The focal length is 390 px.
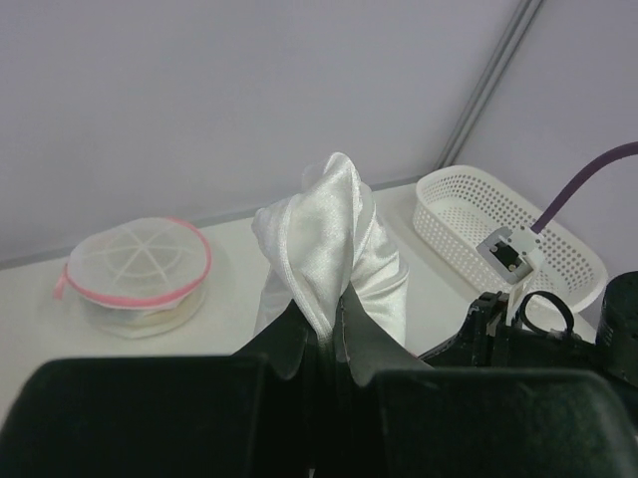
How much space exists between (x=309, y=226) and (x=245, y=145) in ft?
1.809

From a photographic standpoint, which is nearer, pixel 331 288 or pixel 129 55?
pixel 331 288

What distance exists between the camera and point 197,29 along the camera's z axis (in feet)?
1.532

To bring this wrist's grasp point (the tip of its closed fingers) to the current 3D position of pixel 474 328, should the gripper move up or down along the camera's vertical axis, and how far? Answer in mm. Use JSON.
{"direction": "down", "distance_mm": 53}

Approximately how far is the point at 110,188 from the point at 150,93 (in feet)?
0.515

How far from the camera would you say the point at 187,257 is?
1.625 feet

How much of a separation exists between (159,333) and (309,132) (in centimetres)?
40.0

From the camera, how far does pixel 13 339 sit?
0.470 meters

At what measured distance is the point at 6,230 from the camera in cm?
52.1

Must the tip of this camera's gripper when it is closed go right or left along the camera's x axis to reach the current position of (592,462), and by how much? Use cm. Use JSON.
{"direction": "right", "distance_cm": 1.9}

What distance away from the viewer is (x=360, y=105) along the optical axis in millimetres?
693

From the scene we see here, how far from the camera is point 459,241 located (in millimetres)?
681

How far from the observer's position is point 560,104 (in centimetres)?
72.6

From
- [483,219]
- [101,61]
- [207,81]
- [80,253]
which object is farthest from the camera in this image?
[483,219]

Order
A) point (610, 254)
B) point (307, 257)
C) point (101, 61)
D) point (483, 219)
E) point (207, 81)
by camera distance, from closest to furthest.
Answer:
point (307, 257) → point (101, 61) → point (207, 81) → point (610, 254) → point (483, 219)

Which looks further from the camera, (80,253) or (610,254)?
(610,254)

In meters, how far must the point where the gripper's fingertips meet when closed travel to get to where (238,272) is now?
0.490

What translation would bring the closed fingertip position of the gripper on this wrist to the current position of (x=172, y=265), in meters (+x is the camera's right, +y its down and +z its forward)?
(-0.187, 0.013, 0.329)

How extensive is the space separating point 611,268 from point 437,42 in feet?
1.727

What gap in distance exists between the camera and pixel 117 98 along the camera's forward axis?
18.68 inches

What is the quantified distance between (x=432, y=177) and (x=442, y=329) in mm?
315

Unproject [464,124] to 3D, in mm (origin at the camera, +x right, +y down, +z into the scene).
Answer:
(319, -262, 885)

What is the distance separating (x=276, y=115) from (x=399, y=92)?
25.0 cm

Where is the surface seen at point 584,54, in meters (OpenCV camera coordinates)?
(0.456, -0.325, 0.674)

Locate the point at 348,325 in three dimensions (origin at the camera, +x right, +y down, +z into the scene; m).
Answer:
(0.006, 0.021, 0.096)

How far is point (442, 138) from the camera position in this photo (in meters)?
0.901

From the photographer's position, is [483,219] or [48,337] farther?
[483,219]
